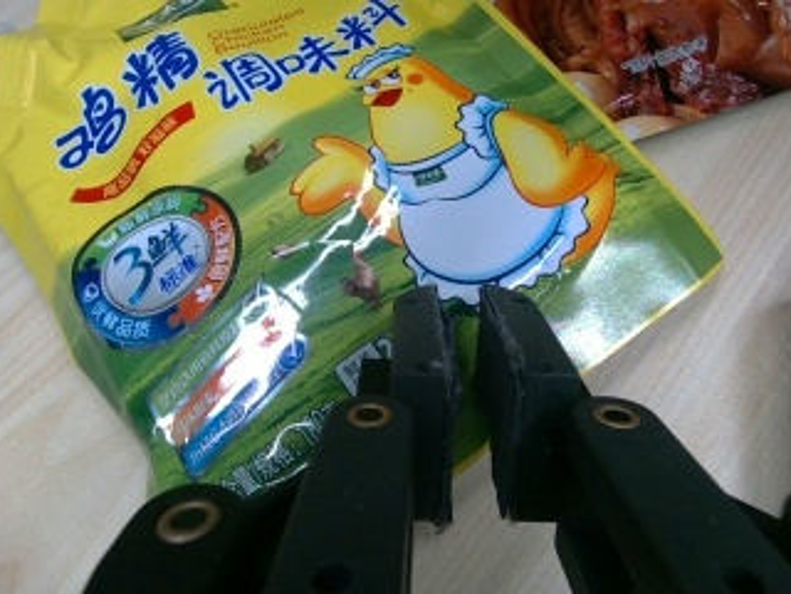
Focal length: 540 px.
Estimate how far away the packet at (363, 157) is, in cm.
14.0
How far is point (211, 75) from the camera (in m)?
0.144
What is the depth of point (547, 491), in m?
0.076
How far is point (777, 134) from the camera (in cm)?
14.6
